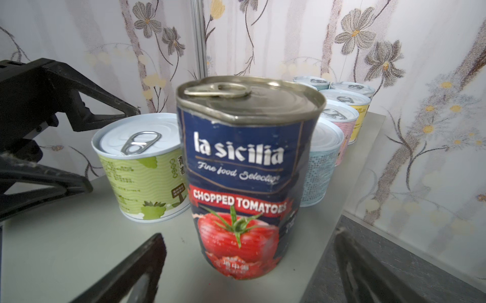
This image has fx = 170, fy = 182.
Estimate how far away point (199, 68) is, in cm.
81.3
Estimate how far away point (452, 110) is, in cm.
39.2
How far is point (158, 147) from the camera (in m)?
0.13
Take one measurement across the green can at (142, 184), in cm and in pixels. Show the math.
True size ≈ 9.0 cm
Opposite edges: (132, 117), (148, 222)
Apparent size = √((148 - 132)² + (222 - 117)²) = 106 px
